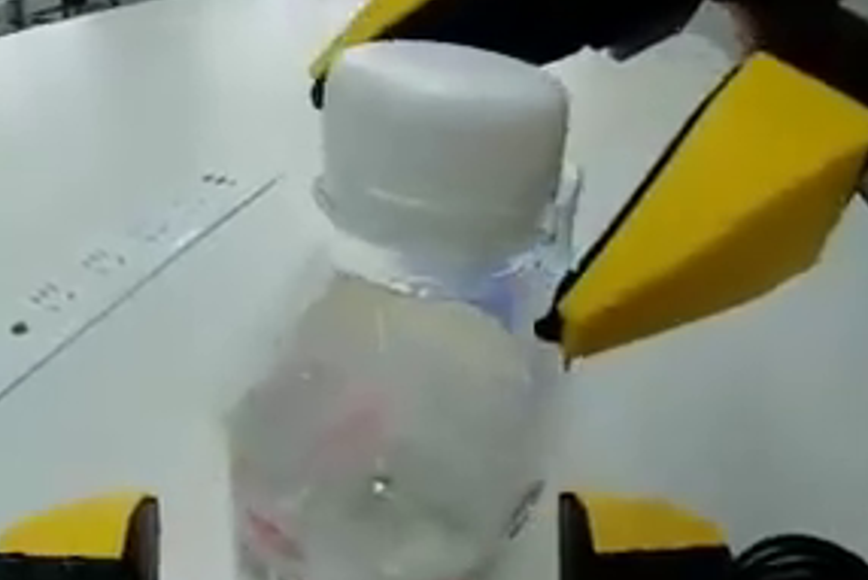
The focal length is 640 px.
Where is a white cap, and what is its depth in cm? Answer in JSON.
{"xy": [444, 135], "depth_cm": 7.0}
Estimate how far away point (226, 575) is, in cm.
18.7
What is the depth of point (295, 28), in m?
0.967
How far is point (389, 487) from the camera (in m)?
0.084
